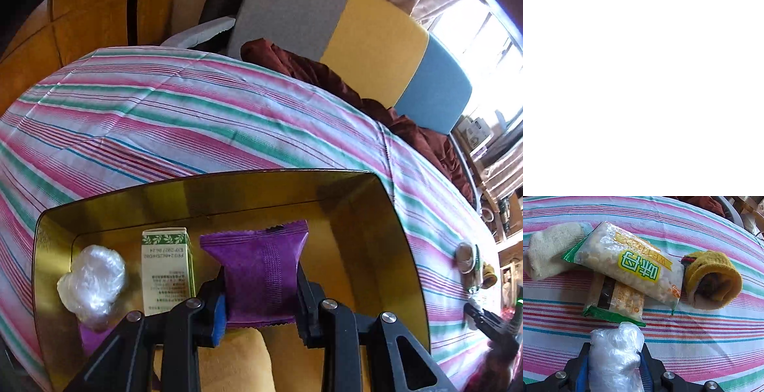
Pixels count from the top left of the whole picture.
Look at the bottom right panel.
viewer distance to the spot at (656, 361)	3.7 in
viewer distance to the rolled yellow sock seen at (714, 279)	4.8 in
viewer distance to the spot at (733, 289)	4.5 in
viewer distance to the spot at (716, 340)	5.8 in
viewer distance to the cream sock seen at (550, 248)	4.2 in
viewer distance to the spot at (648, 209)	9.1 in
